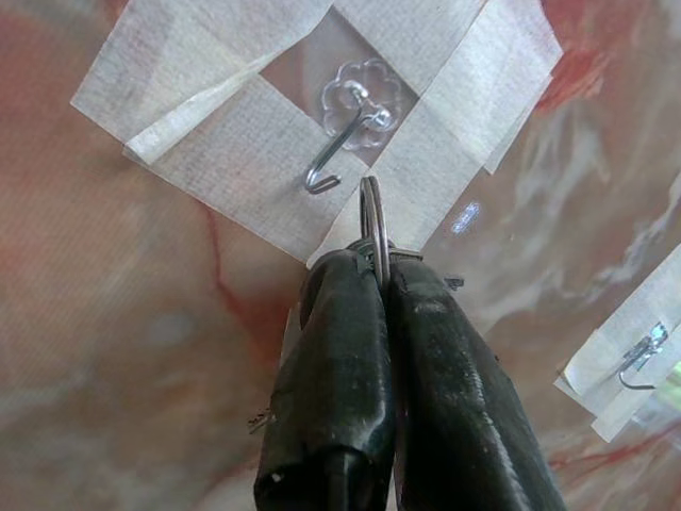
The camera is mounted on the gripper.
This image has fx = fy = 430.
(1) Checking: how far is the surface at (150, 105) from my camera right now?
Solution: Looks like 90 millimetres.
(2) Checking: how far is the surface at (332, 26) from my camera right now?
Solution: Looks like 97 millimetres.
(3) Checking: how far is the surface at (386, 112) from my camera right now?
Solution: Looks like 111 millimetres.
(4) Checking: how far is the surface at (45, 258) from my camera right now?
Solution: Looks like 94 millimetres.
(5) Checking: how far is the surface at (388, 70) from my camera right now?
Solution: Looks like 107 millimetres.
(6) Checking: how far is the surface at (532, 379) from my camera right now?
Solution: Looks like 197 millimetres.
